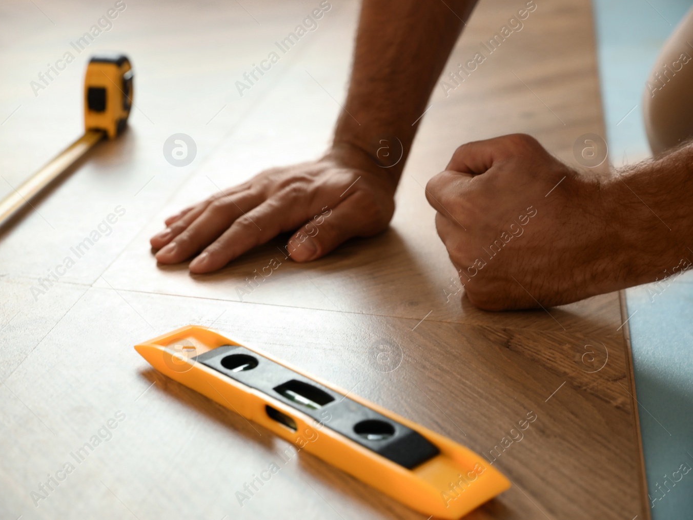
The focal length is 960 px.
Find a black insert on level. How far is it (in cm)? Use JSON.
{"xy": [321, 406], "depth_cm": 49.2}
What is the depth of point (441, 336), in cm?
56.4
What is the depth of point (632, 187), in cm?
53.8
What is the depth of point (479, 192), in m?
0.565
